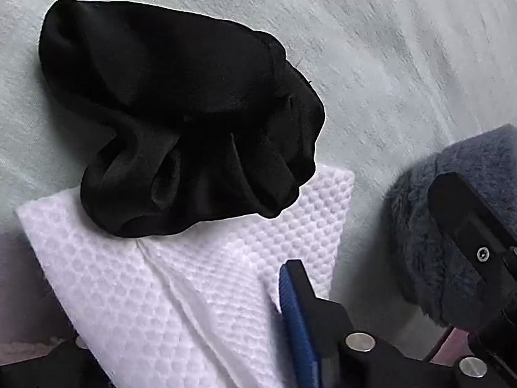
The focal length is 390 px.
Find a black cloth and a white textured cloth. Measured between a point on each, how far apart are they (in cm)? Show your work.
Black cloth: pixel (176, 70), depth ~ 7.7 cm
White textured cloth: pixel (179, 318), depth ~ 8.5 cm
Offset in the image plane ~ 5.5 cm
Depth offset = 8.5 - 7.7 = 0.8 cm
Straight-line distance = sqrt(offset in the image plane**2 + depth offset**2) = sqrt(5.5**2 + 0.8**2) = 5.6 cm
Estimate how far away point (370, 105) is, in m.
0.12
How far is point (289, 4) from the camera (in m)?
0.10
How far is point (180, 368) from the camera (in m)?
0.08
